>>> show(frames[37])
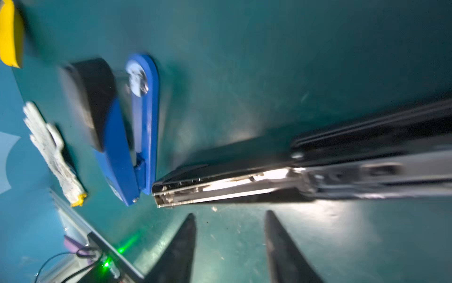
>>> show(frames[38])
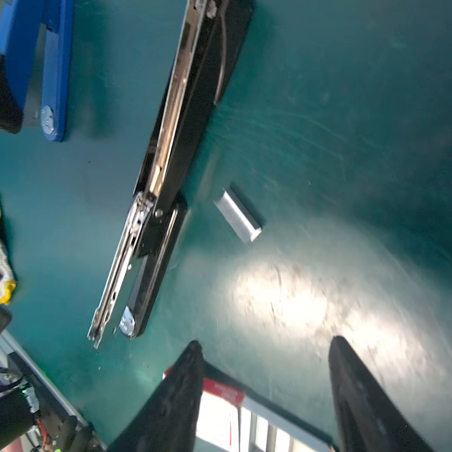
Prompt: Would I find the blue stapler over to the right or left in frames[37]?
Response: Left

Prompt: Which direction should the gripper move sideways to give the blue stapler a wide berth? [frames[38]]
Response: Right

